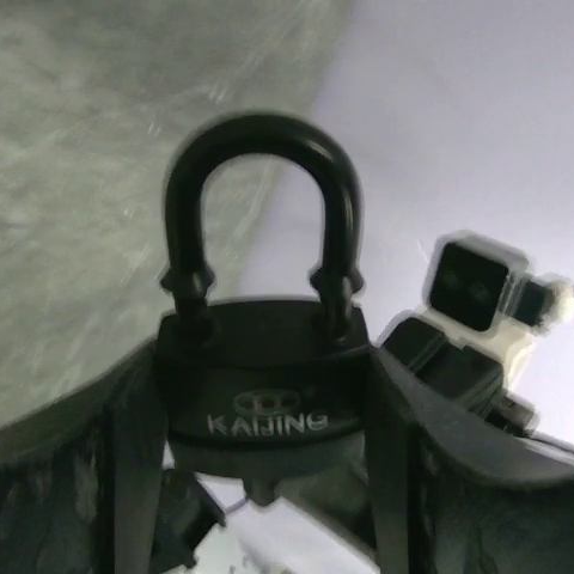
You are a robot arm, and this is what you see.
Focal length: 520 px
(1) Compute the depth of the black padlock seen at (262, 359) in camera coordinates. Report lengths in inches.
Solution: 4.7
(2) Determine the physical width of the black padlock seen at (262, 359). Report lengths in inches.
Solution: 1.6
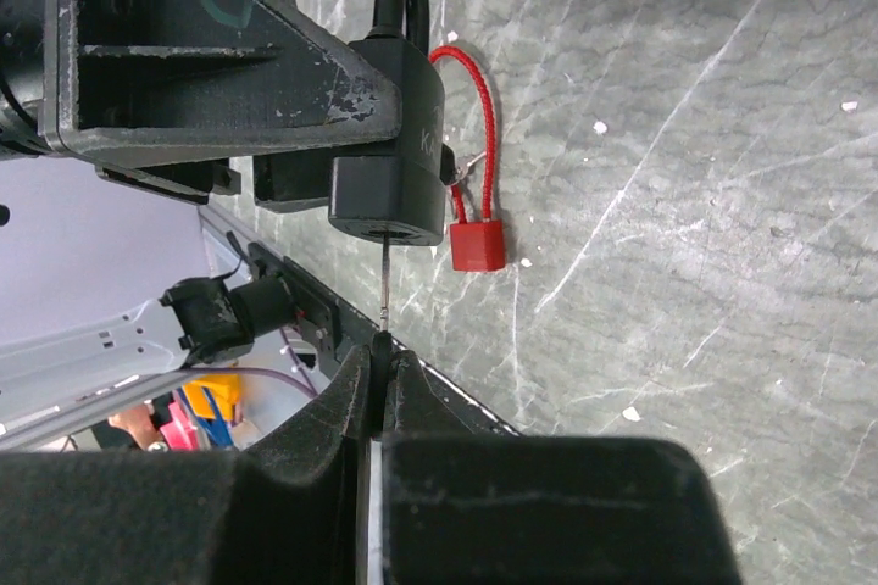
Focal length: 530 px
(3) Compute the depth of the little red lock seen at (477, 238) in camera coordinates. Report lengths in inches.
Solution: 12.9
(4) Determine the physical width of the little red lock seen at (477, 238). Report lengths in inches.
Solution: 1.4
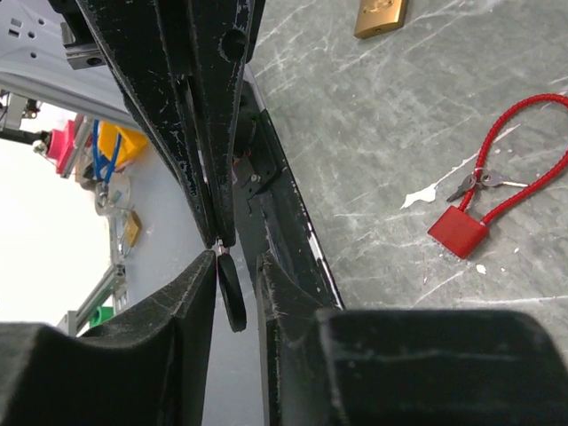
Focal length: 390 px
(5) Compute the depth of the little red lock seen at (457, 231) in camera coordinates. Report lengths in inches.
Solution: 12.0
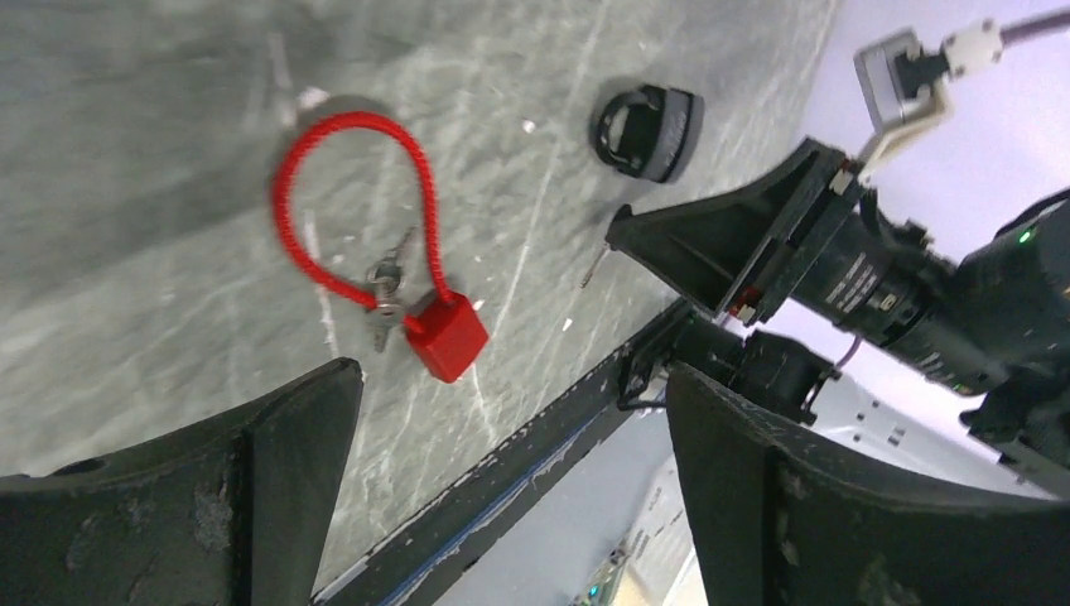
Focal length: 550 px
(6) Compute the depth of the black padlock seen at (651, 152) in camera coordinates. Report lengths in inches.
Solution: 12.5
